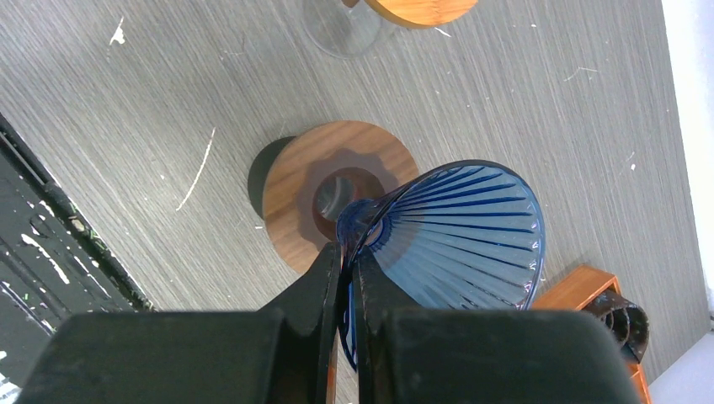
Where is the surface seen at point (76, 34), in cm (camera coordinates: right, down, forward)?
(-20.9, -13.0, 27.2)

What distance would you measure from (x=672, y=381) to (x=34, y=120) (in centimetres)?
95.1

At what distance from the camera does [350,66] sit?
0.348 meters

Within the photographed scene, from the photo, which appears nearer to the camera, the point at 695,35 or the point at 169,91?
the point at 169,91

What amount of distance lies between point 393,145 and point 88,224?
26.0 centimetres

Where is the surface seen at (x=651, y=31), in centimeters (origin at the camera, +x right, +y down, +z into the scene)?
(39.4, -23.1, 47.5)

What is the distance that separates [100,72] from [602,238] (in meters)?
0.618

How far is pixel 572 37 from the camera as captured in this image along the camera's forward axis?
0.433 m

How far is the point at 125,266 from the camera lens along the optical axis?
311 millimetres

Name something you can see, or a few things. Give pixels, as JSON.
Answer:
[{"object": "blue ribbed glass dripper", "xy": [455, 228]}, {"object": "round wooden stand ring", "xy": [295, 186]}]

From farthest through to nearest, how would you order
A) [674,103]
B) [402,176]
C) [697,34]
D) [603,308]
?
[674,103], [697,34], [603,308], [402,176]

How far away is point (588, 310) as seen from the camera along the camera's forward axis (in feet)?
1.461

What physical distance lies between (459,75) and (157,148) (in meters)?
0.306

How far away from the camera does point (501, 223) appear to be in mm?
161

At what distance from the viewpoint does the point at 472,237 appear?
0.554 feet

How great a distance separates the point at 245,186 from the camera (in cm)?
33.4

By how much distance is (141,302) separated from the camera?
322 mm

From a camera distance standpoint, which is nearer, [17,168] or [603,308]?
[17,168]
